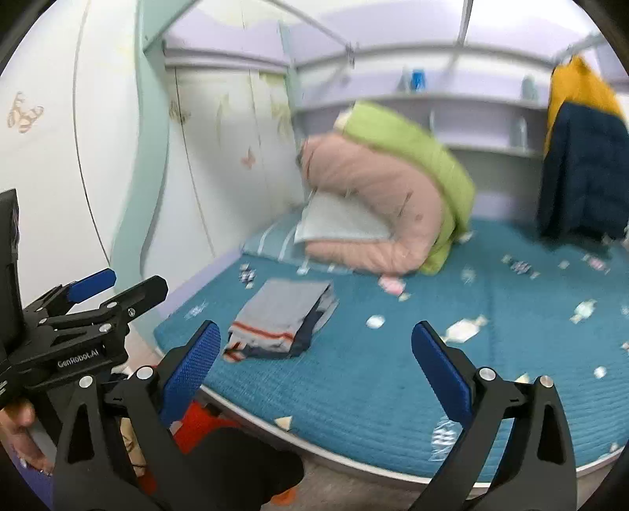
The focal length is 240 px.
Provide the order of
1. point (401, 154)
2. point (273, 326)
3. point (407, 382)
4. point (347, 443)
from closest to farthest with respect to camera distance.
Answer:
point (347, 443) < point (407, 382) < point (273, 326) < point (401, 154)

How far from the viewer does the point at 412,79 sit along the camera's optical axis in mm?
945

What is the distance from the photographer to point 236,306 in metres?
0.799

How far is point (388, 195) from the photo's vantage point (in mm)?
810

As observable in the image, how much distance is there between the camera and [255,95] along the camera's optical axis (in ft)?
3.592

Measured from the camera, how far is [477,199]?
3.611ft

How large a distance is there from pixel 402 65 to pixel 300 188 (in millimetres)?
1022

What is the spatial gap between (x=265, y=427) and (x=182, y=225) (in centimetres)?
78.5

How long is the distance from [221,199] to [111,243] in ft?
1.762

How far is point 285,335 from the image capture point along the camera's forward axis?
0.596m

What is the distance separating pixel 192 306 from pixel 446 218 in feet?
3.362

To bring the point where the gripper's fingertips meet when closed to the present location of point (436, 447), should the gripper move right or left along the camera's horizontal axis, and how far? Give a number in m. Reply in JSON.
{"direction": "right", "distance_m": 0.231}

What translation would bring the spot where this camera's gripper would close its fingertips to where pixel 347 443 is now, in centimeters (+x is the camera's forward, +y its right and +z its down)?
(25.4, 6.6, 34.1)

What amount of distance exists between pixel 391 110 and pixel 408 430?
52.30 inches

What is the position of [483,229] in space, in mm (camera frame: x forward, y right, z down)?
(987, 819, -120)

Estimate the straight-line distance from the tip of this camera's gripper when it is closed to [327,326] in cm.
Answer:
60.1

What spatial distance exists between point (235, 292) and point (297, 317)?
32.8cm

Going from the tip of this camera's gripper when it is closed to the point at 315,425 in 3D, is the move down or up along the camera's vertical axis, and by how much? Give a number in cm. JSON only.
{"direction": "down", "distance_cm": 32.7}

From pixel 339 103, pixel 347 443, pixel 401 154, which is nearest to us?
pixel 347 443

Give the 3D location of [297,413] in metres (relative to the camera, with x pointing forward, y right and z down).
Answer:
(0.466, -0.036, 0.353)

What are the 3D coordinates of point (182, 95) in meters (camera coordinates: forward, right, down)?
(0.738, -0.532, -0.641)

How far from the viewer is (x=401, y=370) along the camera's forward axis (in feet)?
1.718

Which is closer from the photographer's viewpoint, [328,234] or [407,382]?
[407,382]

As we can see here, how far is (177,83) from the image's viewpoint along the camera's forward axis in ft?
2.274

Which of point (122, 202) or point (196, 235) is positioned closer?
point (122, 202)

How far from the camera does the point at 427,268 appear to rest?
2.753ft

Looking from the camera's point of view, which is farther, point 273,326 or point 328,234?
point 328,234
